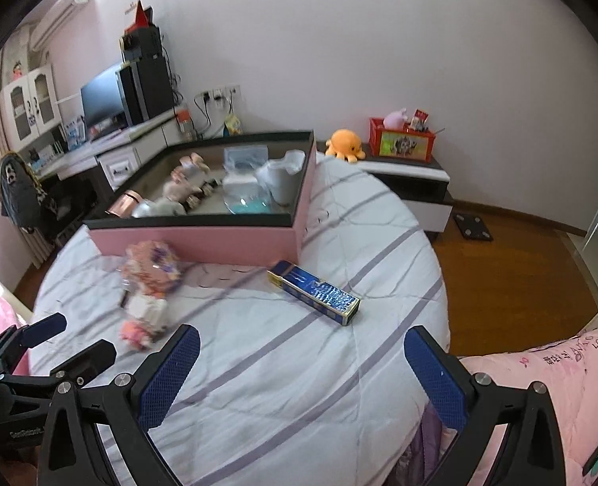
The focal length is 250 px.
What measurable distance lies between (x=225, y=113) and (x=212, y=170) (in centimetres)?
113.2

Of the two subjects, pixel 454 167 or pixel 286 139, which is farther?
pixel 454 167

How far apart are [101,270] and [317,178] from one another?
1.067 feet

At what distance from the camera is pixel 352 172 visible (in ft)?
1.175

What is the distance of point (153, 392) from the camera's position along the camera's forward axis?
0.198 feet

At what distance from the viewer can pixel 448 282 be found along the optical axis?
41.18 inches

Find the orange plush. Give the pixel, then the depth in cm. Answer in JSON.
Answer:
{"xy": [345, 145], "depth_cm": 107.7}

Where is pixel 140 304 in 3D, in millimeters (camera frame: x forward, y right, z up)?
(175, -137, -51)

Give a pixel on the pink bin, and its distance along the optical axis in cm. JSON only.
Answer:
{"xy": [198, 241], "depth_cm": 22.0}

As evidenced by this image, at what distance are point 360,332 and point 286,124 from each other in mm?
1377

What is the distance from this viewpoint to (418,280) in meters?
0.204

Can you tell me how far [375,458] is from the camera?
102mm

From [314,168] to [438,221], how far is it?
1078 mm

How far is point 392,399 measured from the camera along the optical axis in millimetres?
131

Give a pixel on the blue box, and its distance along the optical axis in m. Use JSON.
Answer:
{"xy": [315, 292], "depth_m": 0.189}

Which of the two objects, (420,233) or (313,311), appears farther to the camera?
(420,233)

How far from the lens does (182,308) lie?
0.649 feet

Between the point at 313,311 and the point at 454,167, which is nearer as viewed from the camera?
the point at 313,311

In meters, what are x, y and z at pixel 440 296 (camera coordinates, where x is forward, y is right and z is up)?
(0.194, 0.129, -0.047)

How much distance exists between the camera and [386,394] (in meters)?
0.134
